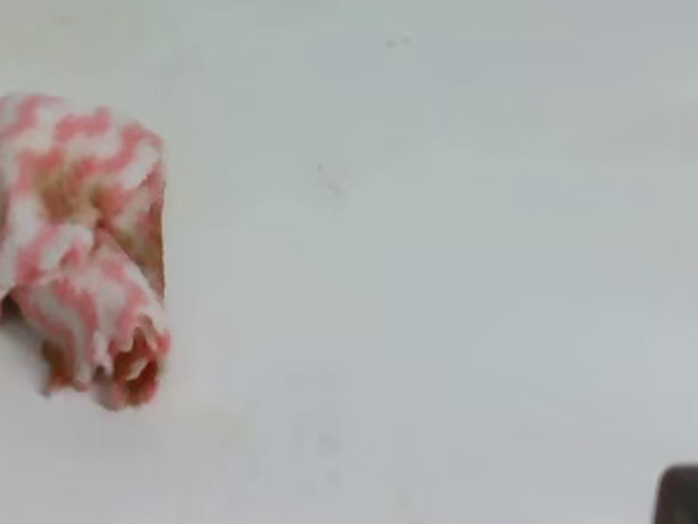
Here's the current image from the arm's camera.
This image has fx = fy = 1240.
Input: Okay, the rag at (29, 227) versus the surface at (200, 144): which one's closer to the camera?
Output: The rag at (29, 227) is nearer the lens.
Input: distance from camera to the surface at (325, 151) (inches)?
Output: The surface at (325, 151) sits about 17.0 in away.
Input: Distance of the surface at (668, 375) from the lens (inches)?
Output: Roughly 14.6 in from the viewpoint.
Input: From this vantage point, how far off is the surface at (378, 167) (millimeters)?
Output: Looks like 428 mm.
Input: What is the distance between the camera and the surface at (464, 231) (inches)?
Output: About 16.1 in.
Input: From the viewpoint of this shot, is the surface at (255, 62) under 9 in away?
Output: nope
